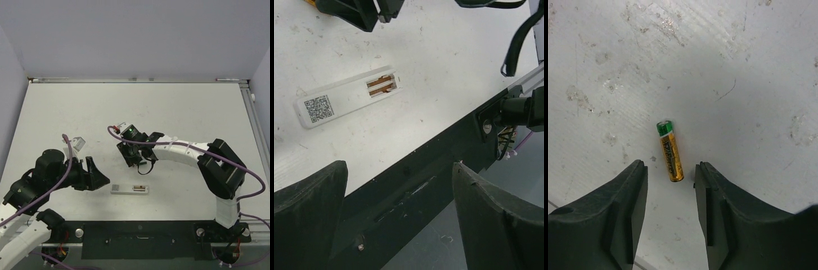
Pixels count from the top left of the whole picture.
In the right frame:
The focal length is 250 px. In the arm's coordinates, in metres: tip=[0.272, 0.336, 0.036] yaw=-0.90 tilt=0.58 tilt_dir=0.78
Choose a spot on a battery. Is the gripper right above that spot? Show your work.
Battery: at (670, 151)
Spot straight below the gripper: (672, 153)
Error right in the picture ≈ -0.002 m
Error up in the picture ≈ 0.003 m
Picture right, in the arm's axes = (cos(yaw), sin(yaw)) = (cos(-0.90), sin(-0.90)) = (0.622, -0.783)
Picture up, in the arm's axes = (-sin(yaw), cos(yaw)) = (0.783, 0.622)
Move = error right × picture right + error up × picture up = -0.002 × (0.622, -0.783) + 0.003 × (0.783, 0.622) = (0.001, 0.003) m
Goal = tip + move = (0.272, 0.336) + (0.001, 0.003) = (0.273, 0.339) m
Distance to move = √(0.001² + 0.003²) = 0.003 m
Lined up (within 0.02 m)? 0.003 < 0.02, so yes
